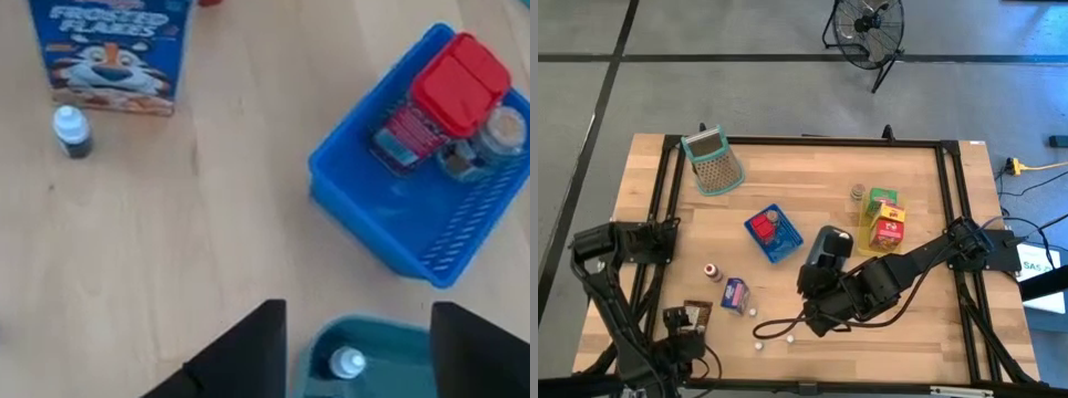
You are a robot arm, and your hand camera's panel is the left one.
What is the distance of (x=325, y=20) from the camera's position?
42.1 centimetres

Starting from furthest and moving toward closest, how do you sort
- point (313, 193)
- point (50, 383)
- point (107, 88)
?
point (313, 193)
point (107, 88)
point (50, 383)

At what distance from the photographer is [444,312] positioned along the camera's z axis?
0.313ft

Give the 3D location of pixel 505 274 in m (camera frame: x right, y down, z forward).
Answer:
(0.179, 0.056, 0.386)

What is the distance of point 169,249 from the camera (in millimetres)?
343

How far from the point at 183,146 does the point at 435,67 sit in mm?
168

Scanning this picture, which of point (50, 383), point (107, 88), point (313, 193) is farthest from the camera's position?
point (313, 193)

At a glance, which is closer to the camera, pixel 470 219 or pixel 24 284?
pixel 24 284

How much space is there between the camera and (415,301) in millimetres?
366

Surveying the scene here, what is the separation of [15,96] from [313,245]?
20.9 centimetres

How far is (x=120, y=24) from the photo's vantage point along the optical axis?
28.1cm

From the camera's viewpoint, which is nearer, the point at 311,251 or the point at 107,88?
the point at 107,88

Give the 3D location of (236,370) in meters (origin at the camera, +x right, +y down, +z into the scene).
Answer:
(-0.004, 0.023, 0.073)

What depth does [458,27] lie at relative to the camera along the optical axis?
44.8 centimetres

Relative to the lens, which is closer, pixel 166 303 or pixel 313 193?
pixel 166 303

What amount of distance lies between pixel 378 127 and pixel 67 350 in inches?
9.39

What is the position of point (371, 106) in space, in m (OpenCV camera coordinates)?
(0.068, -0.059, 0.345)

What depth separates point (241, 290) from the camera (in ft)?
1.130

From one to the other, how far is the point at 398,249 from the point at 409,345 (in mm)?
59

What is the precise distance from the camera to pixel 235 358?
3.03 inches

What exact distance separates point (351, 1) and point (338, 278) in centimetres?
22.2

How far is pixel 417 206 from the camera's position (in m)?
0.387

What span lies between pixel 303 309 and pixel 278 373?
0.868 ft
